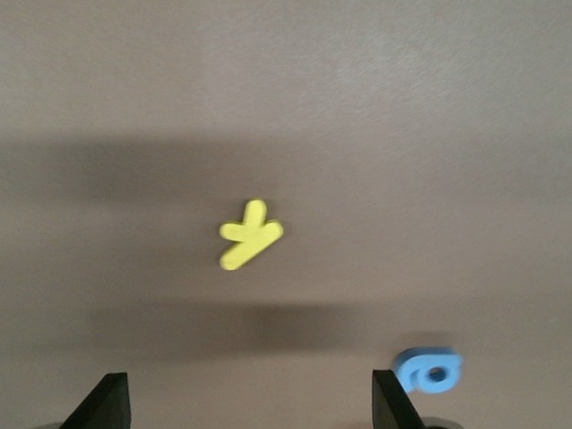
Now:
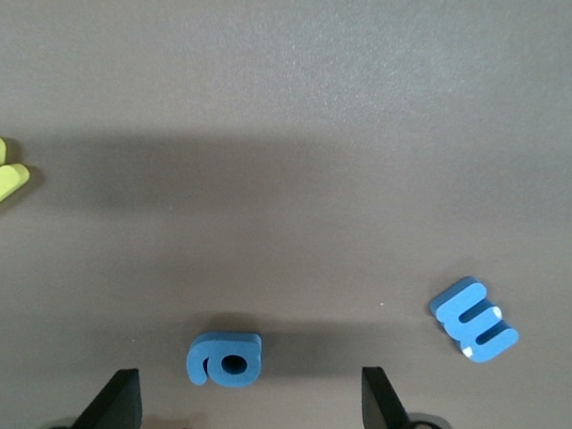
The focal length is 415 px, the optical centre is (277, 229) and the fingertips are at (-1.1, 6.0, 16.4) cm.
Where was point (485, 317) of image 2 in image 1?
out of view
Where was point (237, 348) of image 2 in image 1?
[440, 361]
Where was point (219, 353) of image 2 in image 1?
[426, 366]
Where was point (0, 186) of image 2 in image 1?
[264, 240]
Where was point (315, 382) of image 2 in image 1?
[495, 386]
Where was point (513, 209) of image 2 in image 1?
out of view
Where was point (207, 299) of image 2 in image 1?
[415, 321]
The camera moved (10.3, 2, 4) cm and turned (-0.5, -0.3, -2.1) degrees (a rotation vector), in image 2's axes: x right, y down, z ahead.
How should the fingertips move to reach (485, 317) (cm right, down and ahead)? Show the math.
Match in image 1: out of view, so can't triangulate
Estimated depth ≈ 17.5 cm
Right of the camera = (x − centre x) × depth ÷ focal length = (485 − 277) × 17.5 ÷ 415 = 8.8 cm
Down from the camera = (y − centre y) × depth ÷ focal length = (317 − 229) × 17.5 ÷ 415 = 3.7 cm
Offset = (right, down, depth) − fingertips = (8.8, 3.7, 17.5) − (-1.1, 6.0, 16.4) = (9.9, -2.3, 1.1) cm
If I closed now, would that point be between the fingertips? no
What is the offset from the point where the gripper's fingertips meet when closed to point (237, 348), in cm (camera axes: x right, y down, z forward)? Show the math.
Match in image 1: (440, 361)
Lens distortion: small
With the camera's turn undone = (440, 361) rotated by (0.5, 0.3, 2.1) degrees = (437, 363)
Shift in x = 437 − 237 = 200 px
Pixels from centre = 437 − 277 = 160 px
Depth = (focal length × move right − pixels from centre × move ahead) ÷ shift = (415 × 10.3 − 160 × 4) ÷ 200 = (4274.5 − 640) ÷ 200 = 3634.5 ÷ 200 = 18.2 cm
Right of the camera = (x − centre x) × depth ÷ focal length = (237 − 277) × 18.2 ÷ 415 = -1.8 cm
Down from the camera = (y − centre y) × depth ÷ focal length = (348 − 229) × 18.2 ÷ 415 = 5.2 cm
Offset = (right, down, depth) − fingertips = (-1.8, 5.2, 18.2) − (-1.1, 6.0, 16.4) = (-0.7, -0.8, 1.8) cm
If I closed now, would that point be between the fingertips? no
